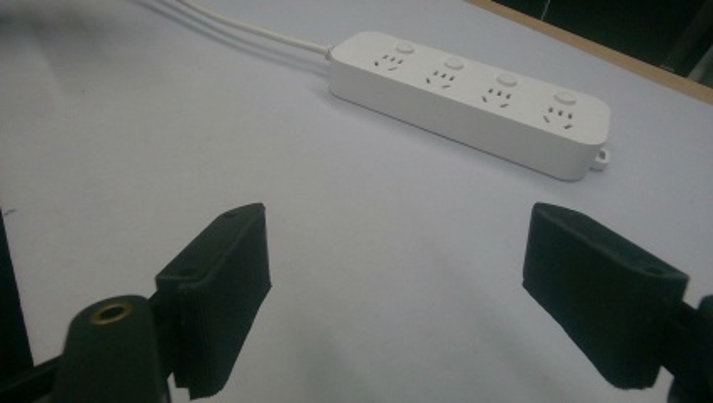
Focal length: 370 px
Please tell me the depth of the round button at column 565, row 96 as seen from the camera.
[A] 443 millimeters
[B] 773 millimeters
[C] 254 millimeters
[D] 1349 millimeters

C

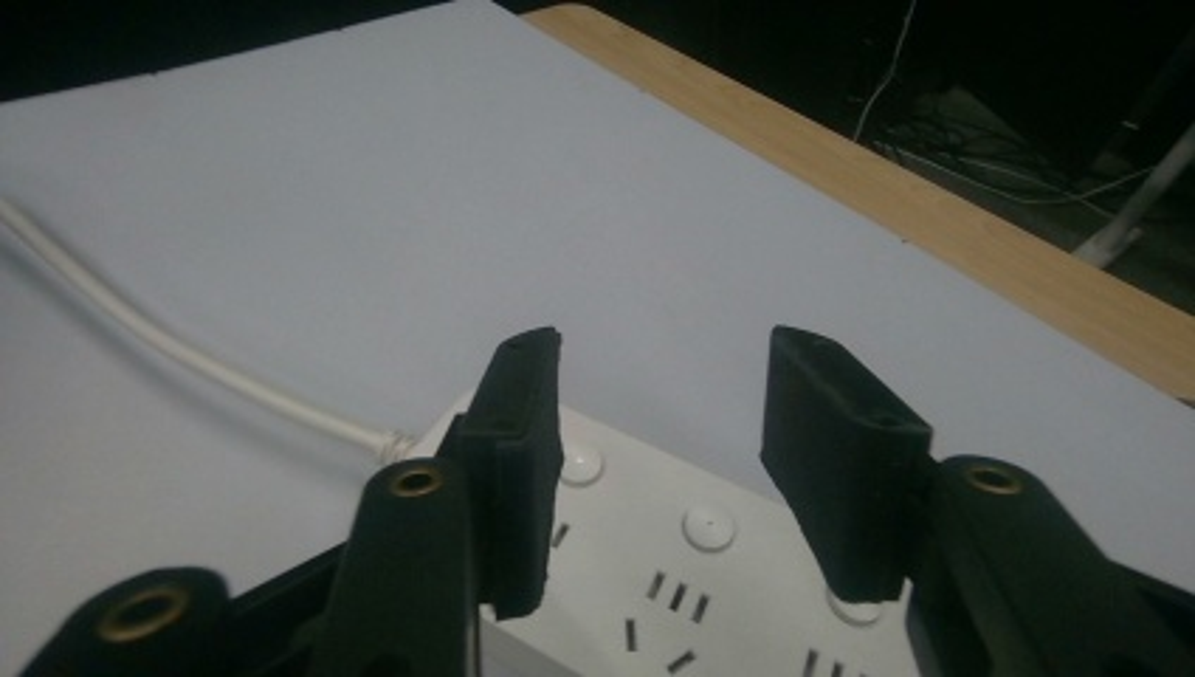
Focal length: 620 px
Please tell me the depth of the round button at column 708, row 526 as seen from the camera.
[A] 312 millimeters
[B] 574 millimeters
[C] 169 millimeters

C

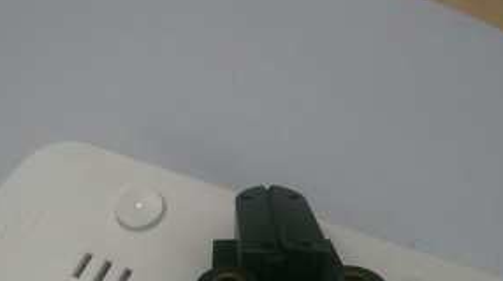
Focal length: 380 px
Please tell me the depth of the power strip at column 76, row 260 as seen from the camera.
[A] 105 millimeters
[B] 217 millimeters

A

